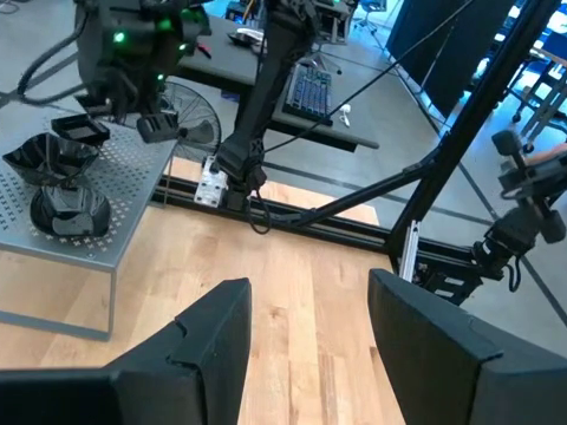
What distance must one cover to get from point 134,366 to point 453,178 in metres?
3.532

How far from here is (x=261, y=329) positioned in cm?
60.1

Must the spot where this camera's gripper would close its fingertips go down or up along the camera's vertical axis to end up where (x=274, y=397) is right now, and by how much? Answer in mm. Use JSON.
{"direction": "down", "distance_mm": 234}

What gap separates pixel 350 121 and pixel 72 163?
89.9cm

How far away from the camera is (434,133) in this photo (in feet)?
13.112

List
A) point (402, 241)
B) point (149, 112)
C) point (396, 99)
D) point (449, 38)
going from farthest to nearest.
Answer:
1. point (396, 99)
2. point (449, 38)
3. point (402, 241)
4. point (149, 112)

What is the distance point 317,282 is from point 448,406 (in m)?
0.661

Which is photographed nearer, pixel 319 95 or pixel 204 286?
pixel 204 286

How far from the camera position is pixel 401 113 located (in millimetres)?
4174

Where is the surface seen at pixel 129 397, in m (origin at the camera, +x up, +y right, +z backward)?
(-0.018, -0.015, -0.036)

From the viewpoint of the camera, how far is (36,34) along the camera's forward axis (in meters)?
3.158

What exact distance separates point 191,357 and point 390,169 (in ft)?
10.307

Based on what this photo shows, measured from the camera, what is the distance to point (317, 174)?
2681 mm

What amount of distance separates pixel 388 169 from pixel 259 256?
8.194 ft

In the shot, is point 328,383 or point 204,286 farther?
point 204,286

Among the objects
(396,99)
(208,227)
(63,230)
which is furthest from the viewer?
(396,99)

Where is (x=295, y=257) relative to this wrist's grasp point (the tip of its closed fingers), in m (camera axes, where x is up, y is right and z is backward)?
(-0.070, 0.017, -0.647)

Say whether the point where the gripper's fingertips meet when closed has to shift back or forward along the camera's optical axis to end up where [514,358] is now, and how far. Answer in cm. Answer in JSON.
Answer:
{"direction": "back", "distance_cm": 5.0}

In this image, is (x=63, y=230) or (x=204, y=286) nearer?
(x=63, y=230)

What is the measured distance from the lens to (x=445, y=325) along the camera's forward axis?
0.235ft

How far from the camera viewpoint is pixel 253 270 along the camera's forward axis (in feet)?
2.291

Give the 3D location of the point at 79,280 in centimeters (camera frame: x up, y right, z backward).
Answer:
(-10.4, -31.3, -57.3)

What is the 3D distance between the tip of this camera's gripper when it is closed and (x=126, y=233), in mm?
416

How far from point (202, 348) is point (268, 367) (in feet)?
1.747

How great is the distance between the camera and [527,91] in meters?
4.462

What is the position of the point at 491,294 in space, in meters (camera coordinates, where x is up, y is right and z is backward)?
(-0.466, 1.183, -2.192)

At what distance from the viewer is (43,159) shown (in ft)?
1.625
